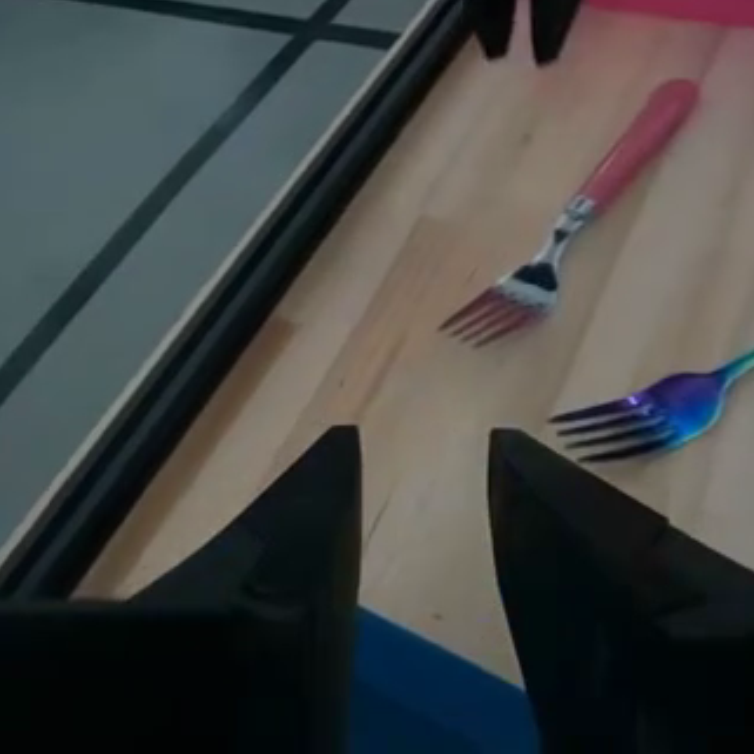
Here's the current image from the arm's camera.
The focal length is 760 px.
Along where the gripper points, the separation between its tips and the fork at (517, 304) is 0.208 m.
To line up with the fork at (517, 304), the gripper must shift right.
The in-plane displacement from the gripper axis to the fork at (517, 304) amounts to 0.049 m to the right and 0.040 m down.
